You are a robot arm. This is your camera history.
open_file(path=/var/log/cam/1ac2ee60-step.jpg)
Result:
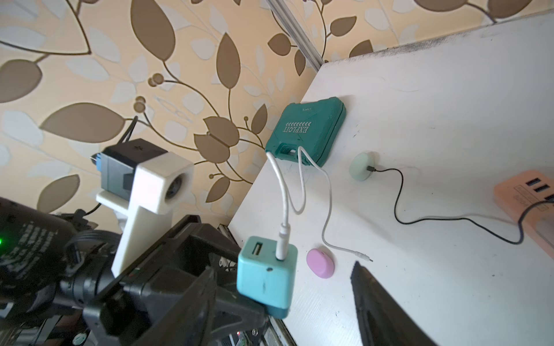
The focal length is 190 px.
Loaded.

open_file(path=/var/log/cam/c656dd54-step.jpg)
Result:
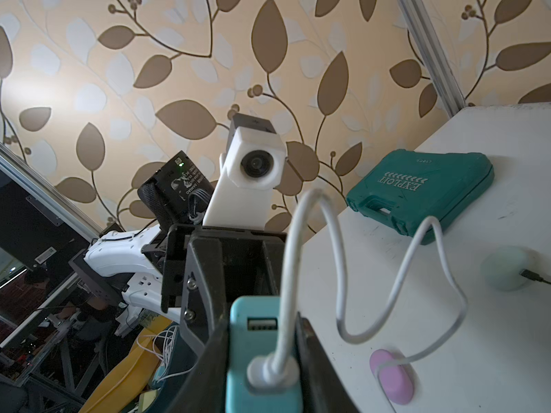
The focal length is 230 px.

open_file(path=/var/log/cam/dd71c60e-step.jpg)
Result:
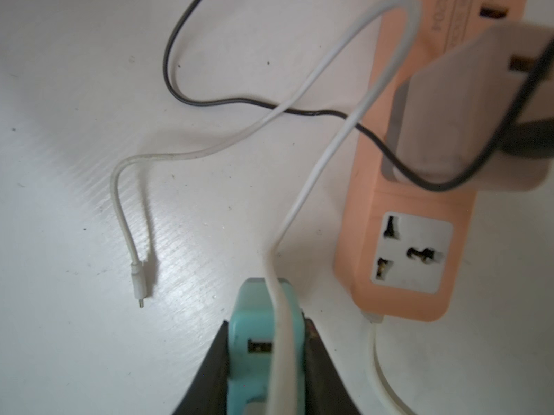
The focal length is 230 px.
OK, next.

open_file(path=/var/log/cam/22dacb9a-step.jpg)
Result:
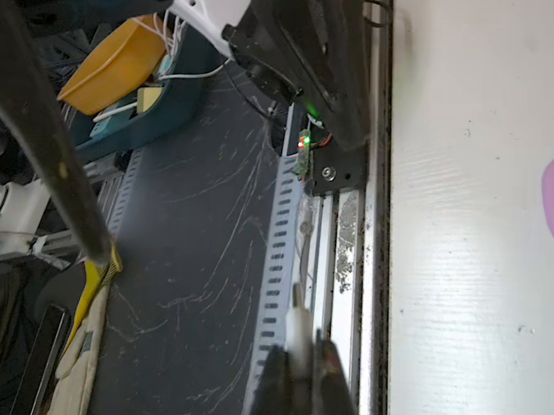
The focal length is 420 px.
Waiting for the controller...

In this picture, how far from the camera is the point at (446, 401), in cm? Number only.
28.8

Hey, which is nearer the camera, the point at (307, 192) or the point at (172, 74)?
point at (307, 192)

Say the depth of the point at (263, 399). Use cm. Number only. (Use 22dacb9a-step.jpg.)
8.4

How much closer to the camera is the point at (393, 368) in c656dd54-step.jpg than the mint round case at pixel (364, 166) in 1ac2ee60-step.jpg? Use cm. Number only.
8.1

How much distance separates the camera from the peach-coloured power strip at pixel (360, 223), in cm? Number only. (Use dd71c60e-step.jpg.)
11.6

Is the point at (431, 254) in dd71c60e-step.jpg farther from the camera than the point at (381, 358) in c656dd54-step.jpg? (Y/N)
N

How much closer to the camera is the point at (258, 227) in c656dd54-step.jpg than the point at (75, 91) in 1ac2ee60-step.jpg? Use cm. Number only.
25.7

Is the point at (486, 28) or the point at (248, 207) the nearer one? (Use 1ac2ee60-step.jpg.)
point at (486, 28)

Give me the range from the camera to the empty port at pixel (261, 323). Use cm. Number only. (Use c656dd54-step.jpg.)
8.9

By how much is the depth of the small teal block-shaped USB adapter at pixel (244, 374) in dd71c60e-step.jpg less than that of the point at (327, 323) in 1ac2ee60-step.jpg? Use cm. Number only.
27.2

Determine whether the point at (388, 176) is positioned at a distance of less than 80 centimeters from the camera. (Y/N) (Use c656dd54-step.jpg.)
Y

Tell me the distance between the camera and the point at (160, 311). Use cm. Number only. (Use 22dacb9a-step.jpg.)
52.9

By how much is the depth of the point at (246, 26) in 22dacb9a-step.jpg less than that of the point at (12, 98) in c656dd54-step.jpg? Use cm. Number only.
18.4

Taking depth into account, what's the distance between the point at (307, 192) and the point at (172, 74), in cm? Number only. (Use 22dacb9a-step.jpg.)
29.9

